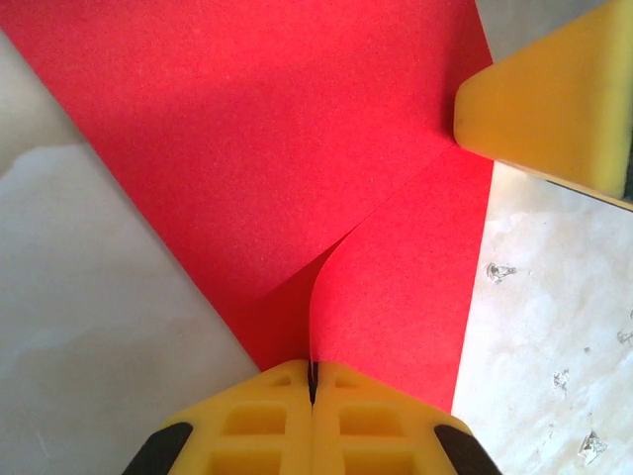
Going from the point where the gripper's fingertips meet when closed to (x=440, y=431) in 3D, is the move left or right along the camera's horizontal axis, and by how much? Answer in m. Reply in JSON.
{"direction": "right", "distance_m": 0.020}

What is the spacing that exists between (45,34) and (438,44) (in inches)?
3.30

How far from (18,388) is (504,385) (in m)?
0.131

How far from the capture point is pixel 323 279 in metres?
0.093

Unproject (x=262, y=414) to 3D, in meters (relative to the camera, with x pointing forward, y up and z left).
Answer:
(0.072, -0.032, 0.009)

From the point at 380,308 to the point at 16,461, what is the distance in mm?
82

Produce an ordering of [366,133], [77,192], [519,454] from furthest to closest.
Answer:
[519,454]
[366,133]
[77,192]

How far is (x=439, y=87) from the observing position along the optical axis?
98 mm

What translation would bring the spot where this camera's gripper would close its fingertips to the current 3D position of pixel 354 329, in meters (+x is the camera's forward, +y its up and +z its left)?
(0.005, 0.012, -0.010)

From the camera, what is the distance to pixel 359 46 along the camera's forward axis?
0.287 ft

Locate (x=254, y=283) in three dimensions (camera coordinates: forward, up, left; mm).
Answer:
(86, -9, 12)

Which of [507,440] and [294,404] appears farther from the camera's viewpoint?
[507,440]

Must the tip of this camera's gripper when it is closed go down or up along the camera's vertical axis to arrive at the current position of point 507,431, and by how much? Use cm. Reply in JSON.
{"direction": "down", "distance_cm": 3.0}

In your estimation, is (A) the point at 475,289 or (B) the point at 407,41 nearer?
(B) the point at 407,41

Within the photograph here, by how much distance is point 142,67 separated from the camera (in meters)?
0.071

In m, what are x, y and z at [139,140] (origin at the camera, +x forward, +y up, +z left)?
(0.073, 0.019, 0.032)

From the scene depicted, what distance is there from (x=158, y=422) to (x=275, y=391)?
0.028 m

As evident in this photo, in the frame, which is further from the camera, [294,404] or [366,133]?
[366,133]

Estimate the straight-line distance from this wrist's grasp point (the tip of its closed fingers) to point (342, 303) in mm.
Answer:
20

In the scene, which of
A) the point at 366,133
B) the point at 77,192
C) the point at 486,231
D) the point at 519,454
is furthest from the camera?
the point at 519,454

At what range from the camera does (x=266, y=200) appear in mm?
85

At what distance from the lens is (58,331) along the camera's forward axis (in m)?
0.072

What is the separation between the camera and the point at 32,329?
0.071 meters

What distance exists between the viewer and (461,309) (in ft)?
0.369

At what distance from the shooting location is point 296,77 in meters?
0.083

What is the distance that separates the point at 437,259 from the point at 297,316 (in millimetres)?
42

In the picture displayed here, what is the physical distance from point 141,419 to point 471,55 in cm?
11.7
